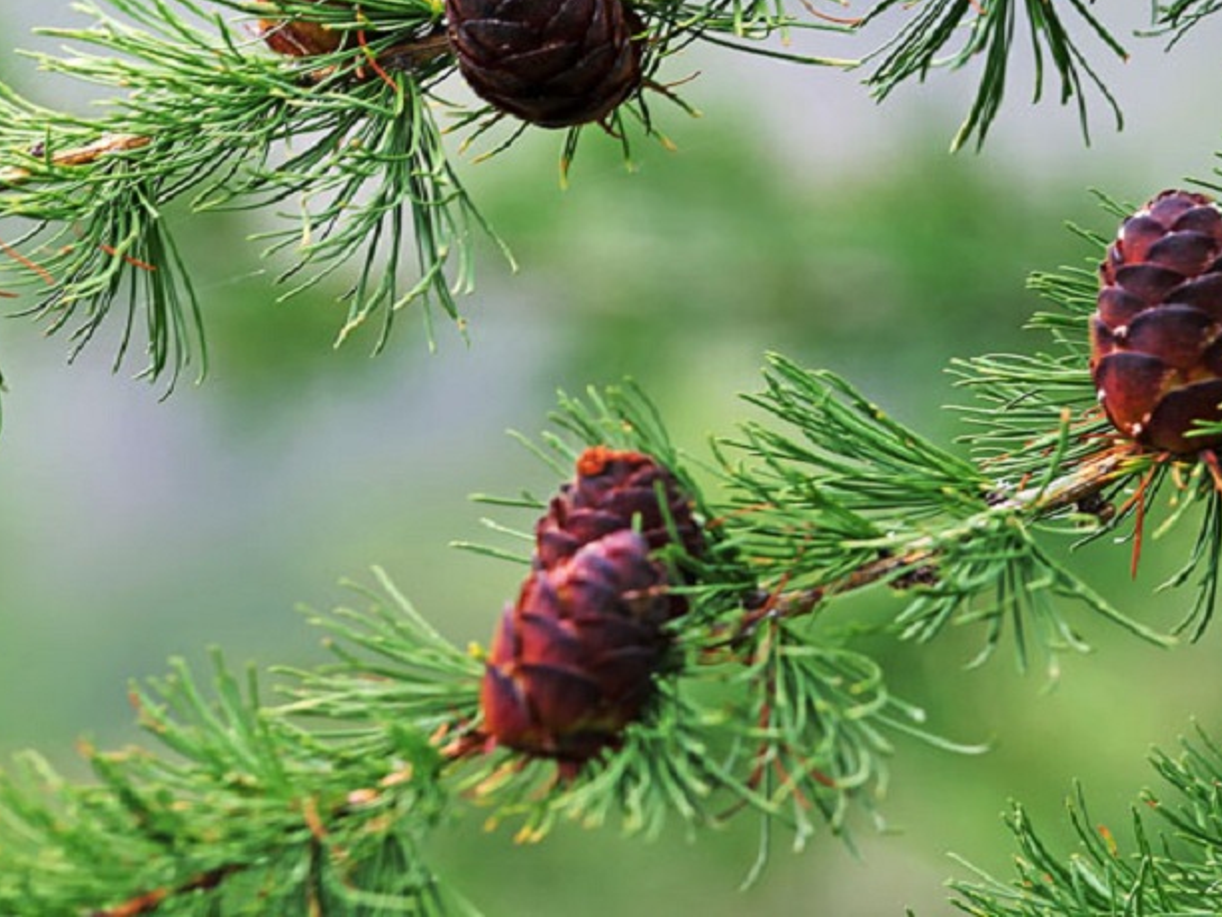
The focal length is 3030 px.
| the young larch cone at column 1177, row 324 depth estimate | 12.0 inches |
